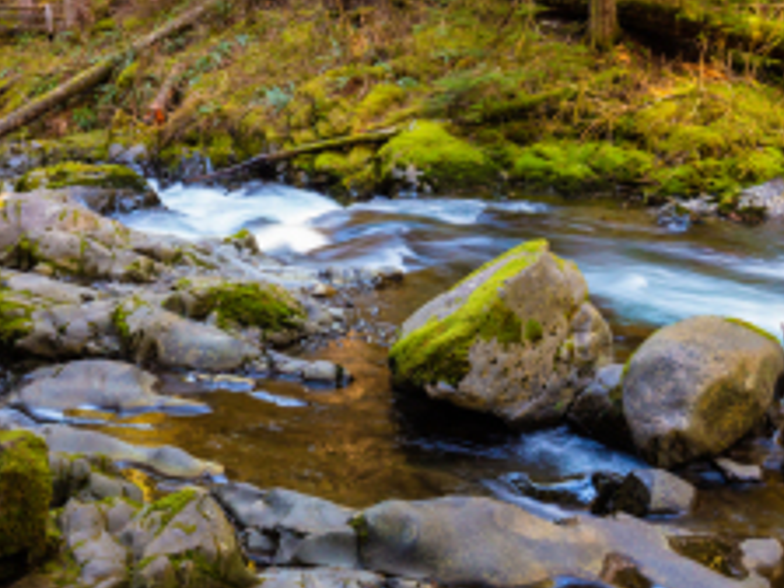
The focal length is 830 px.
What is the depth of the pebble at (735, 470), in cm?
516.4
